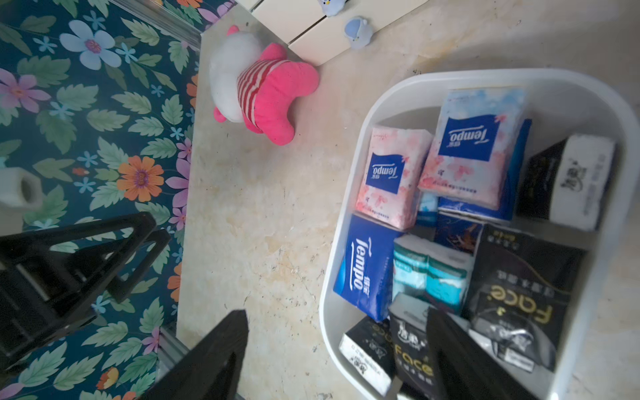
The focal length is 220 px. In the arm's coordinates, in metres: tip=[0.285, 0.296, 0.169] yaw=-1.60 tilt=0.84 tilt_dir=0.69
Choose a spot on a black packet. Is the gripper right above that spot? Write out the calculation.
Black packet: at (525, 270)
Going straight down, the gripper lands at: (402, 282)
Gap right in the image ≈ 0.071 m
Gap up in the image ≈ 0.017 m
Image right, in the arm's axes = (cos(yaw), sin(yaw)) = (cos(-1.60), sin(-1.60)) = (-0.029, -1.000)
Image up, in the arm's axes = (-sin(yaw), cos(yaw)) = (1.000, -0.029)
Move = gap right * image right + gap up * image up = 0.071 * (-0.029, -1.000) + 0.017 * (1.000, -0.029) = (0.015, -0.071) m
Goal = tip + move = (0.285, 0.296) + (0.015, -0.071) = (0.300, 0.225) m
Length of the move = sqrt(0.015^2 + (-0.071)^2) = 0.073 m
Lined up (within 0.02 m)? 0.073 >= 0.02, so no
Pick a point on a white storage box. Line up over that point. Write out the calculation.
White storage box: at (574, 103)
Going straight down, the gripper lands at: (402, 282)
Gap right in the image ≈ 0.102 m
Gap up in the image ≈ 0.106 m
Image right, in the arm's axes = (cos(yaw), sin(yaw)) = (cos(-1.60), sin(-1.60)) = (-0.029, -1.000)
Image up, in the arm's axes = (-sin(yaw), cos(yaw)) = (1.000, -0.029)
Move = gap right * image right + gap up * image up = 0.102 * (-0.029, -1.000) + 0.106 * (1.000, -0.029) = (0.103, -0.105) m
Goal = tip + move = (0.285, 0.296) + (0.103, -0.105) = (0.388, 0.191) m
Length of the move = sqrt(0.103^2 + (-0.105)^2) = 0.147 m
Lined up to begin with (within 0.02 m)? 0.147 >= 0.02, so no
